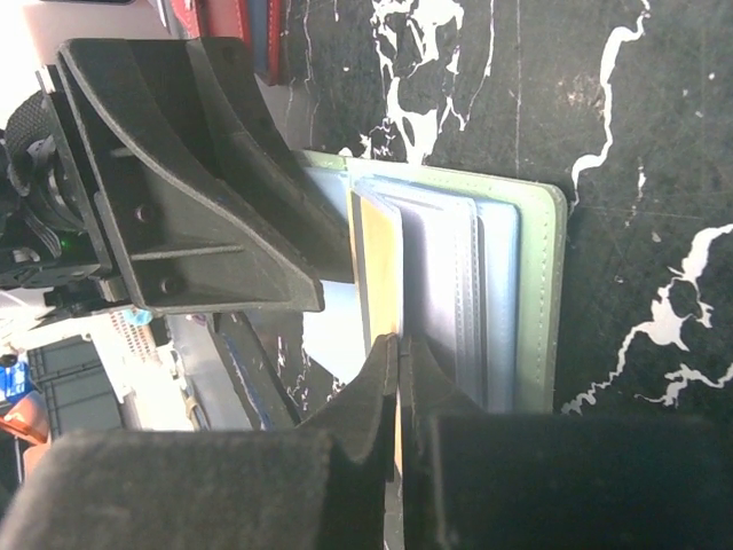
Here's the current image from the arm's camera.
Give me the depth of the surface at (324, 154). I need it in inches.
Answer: 8.1 inches
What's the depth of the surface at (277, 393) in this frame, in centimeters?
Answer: 40.5 centimeters
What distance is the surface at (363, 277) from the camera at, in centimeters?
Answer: 17.7 centimeters
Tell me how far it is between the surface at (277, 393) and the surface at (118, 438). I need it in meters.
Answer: 0.380 meters
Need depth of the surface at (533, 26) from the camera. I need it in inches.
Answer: 4.1 inches
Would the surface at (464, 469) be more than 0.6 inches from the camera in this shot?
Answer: Yes
